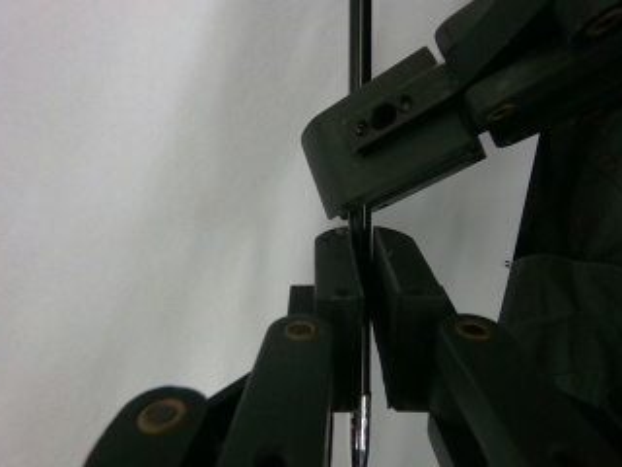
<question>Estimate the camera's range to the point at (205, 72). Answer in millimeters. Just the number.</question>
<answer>159</answer>
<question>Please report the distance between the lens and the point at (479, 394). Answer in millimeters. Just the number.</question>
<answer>54</answer>
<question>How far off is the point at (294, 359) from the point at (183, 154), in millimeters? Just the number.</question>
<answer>114</answer>
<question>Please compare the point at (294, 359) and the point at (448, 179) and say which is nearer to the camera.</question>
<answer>point at (294, 359)</answer>
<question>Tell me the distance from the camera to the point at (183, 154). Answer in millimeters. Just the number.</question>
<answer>155</answer>
